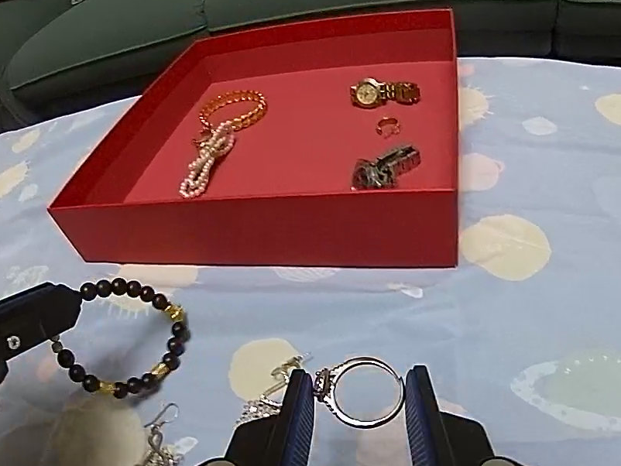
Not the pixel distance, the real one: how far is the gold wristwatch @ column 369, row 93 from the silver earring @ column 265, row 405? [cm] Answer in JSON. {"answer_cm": 24.1}
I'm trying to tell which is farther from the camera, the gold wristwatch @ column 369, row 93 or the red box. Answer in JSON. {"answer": "gold wristwatch"}
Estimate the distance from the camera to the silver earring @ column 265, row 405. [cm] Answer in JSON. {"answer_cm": 19.4}
